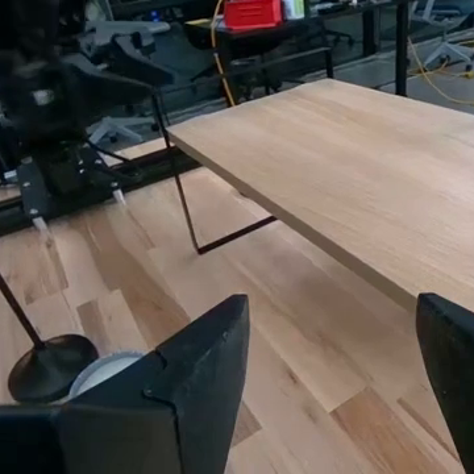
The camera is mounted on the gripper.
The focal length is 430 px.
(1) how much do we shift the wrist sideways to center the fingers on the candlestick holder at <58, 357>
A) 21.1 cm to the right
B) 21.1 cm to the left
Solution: B) 21.1 cm to the left
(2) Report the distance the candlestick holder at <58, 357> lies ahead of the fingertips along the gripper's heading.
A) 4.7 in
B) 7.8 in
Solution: B) 7.8 in
